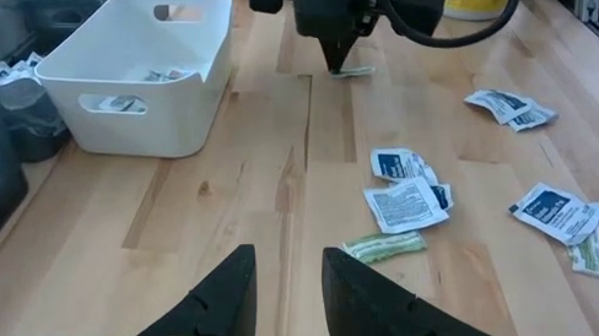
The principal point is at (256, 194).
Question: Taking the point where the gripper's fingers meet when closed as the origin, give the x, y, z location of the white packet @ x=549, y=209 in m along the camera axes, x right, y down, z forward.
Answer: (0.214, -0.007, 0.191)

